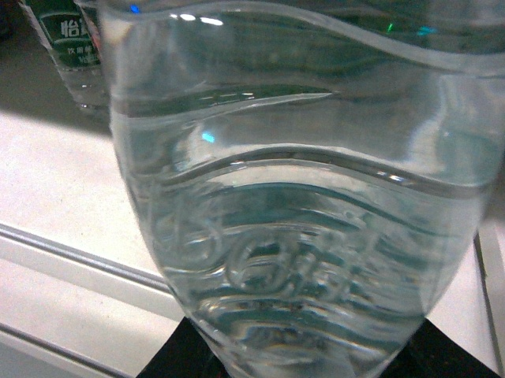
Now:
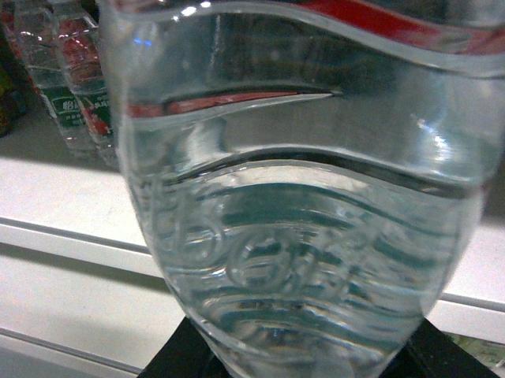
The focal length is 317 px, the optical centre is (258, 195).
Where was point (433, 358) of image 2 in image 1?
on the gripper
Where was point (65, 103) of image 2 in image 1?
[64, 24]
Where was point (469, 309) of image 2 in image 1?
out of view
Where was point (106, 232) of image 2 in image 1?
[142, 258]
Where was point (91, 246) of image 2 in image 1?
[118, 279]
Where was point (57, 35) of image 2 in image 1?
out of view
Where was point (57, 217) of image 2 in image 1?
[61, 221]
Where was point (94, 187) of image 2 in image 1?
[115, 167]
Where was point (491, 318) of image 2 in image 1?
out of view
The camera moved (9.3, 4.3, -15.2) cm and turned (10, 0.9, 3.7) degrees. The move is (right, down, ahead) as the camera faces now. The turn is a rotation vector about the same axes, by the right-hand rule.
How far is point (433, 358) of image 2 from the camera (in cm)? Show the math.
Match in image 1: it moves with the camera, so can't triangulate
Estimated depth ≈ 6.3 cm
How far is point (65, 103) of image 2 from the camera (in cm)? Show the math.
Match in image 1: (64, 24)
Lens distortion: small
With the camera's turn undone = (64, 24) rotated by (-10, -0.9, -3.7) degrees = (63, 100)
Disparity in y = 100 − 103 = -3 px, too small to triangulate
Estimated depth ≈ 40.1 cm
